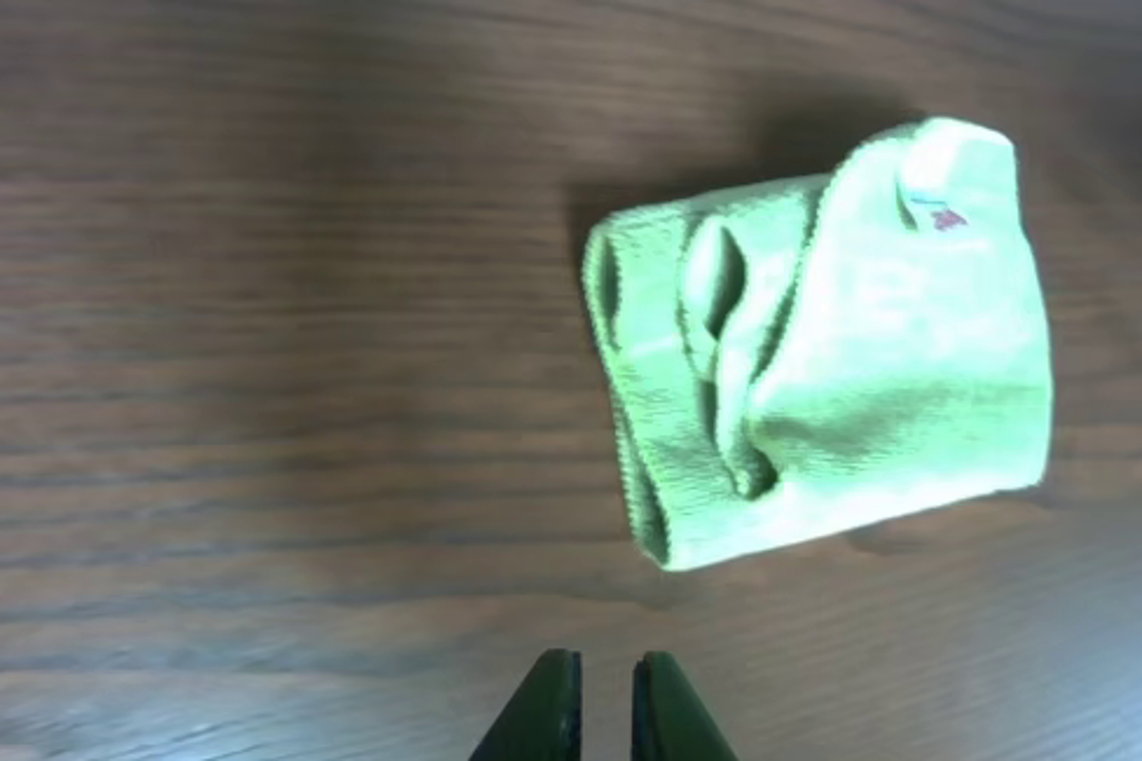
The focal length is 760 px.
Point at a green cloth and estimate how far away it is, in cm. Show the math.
Location: (817, 303)
Endpoints: (785, 182), (869, 523)
Size in pixels = √((869 - 785)² + (523 - 182)²) = 351 px
Physical size ≈ 10.9 cm
Depth = focal length × physical size / size in pixels = 760 × 10.9 / 351 = 23.6 cm
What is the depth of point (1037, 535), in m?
0.298
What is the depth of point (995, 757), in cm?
28.0
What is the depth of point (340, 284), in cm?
21.4
